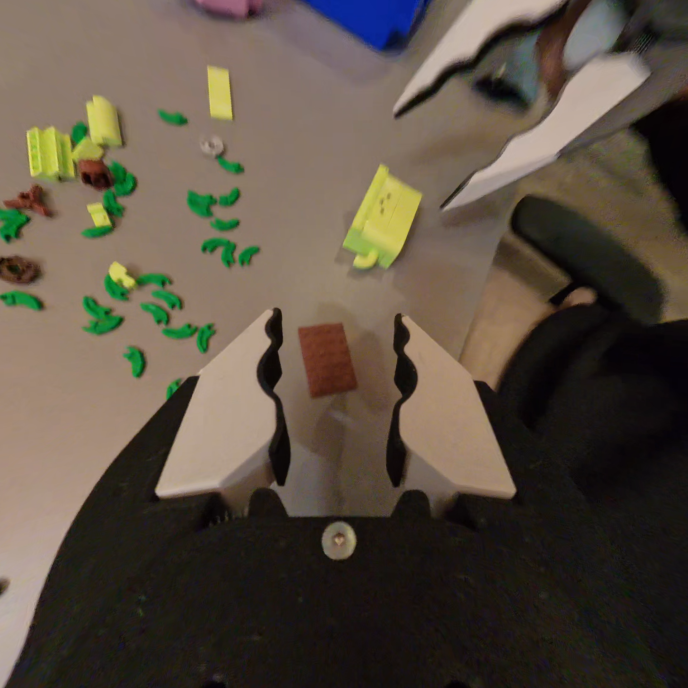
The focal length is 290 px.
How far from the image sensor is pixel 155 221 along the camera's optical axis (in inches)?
7.60

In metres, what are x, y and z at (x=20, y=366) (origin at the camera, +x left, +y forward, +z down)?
(0.171, 0.153, 0.012)

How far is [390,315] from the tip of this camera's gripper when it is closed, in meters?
0.080

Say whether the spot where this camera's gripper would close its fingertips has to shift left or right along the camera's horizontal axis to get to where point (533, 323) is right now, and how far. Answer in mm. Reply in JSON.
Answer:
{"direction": "right", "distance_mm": 203}

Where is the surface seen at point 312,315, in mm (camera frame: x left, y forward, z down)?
(22, 206, -20)

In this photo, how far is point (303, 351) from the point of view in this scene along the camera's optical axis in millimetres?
197

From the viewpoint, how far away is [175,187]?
0.667 feet

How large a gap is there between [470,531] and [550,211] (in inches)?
16.34

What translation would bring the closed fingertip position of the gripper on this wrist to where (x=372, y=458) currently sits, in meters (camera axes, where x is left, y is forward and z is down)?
(-0.019, 0.037, 0.090)

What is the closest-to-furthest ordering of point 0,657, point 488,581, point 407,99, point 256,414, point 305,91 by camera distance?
1. point 488,581
2. point 256,414
3. point 0,657
4. point 407,99
5. point 305,91

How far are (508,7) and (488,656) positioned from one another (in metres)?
0.246

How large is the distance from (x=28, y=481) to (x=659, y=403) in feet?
1.183

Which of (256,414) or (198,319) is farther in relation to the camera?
(198,319)

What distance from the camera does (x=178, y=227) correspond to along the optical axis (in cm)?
19.6

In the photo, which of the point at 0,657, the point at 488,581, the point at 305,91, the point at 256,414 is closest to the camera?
the point at 488,581

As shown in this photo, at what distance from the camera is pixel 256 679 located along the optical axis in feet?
0.121

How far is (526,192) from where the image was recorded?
1380mm

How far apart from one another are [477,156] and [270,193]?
0.749 ft

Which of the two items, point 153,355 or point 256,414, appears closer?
point 256,414

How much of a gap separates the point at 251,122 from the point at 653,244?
87.50 inches

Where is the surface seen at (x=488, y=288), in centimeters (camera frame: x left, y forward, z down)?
(-15.4, 30.8, -5.9)

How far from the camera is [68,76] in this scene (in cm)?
20.3

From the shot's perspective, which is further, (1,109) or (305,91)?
(305,91)

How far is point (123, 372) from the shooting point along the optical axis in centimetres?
16.5

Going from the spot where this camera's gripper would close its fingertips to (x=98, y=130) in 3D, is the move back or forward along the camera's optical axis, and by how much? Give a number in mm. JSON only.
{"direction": "forward", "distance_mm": 37}

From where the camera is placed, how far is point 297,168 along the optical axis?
23.7 cm

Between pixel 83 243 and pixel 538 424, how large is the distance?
1.054 feet
